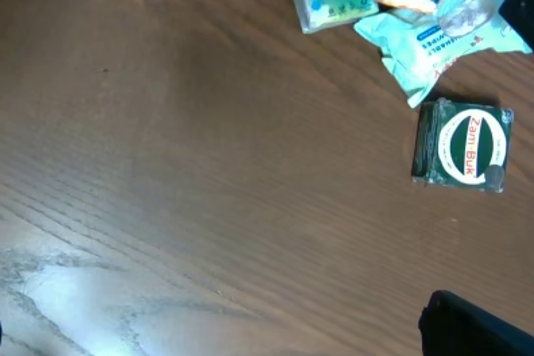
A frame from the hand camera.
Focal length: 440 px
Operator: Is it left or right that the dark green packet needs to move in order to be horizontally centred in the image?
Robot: Left.
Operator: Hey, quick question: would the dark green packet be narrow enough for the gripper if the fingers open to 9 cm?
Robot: Yes.
